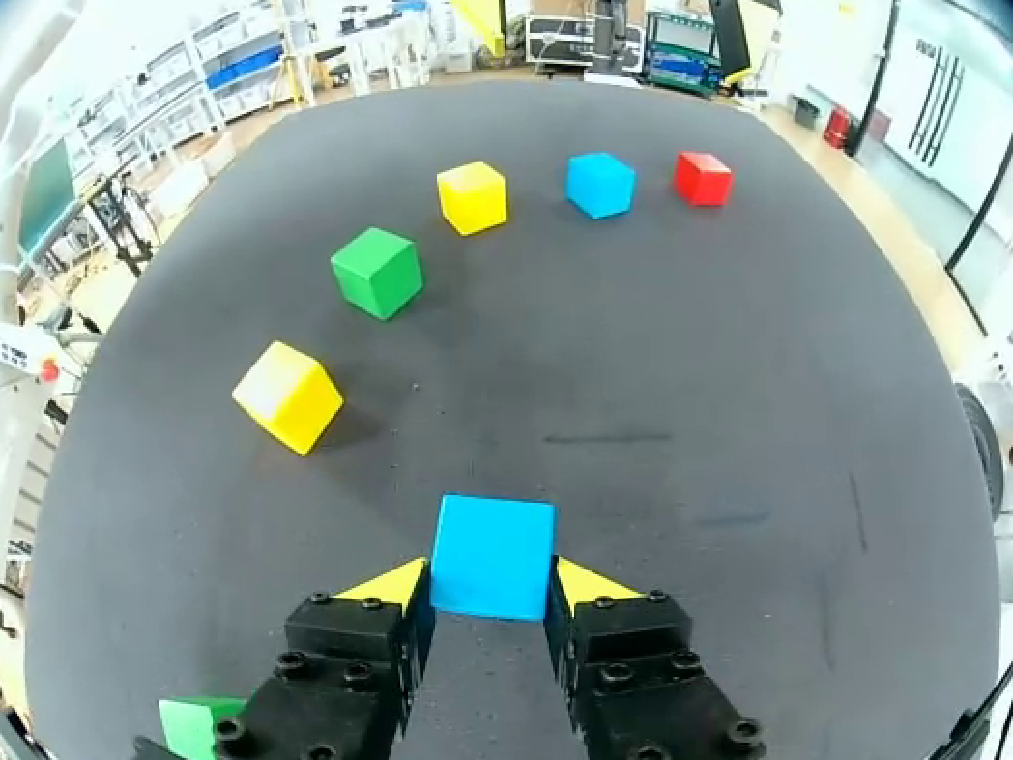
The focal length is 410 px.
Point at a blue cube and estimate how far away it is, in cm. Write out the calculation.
Position in the image: (493, 555)
Edges: (432, 551), (549, 564)
Apparent size = √((549 - 432)² + (564 - 551)²) = 118 px
Physical size ≈ 3.0 cm
Distance from the camera = focal length · physical size / apparent size = 410 · 3.0 / 118 = 10.4 cm
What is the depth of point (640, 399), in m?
0.166
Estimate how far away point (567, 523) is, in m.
0.142
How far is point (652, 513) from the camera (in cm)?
14.2
